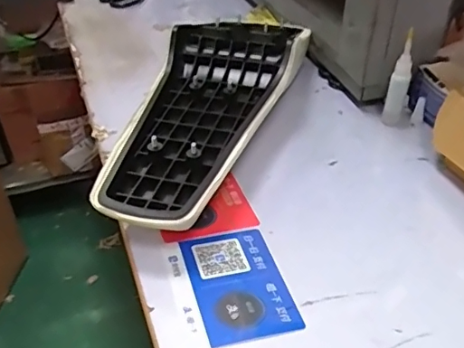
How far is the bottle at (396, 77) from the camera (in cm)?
77.8
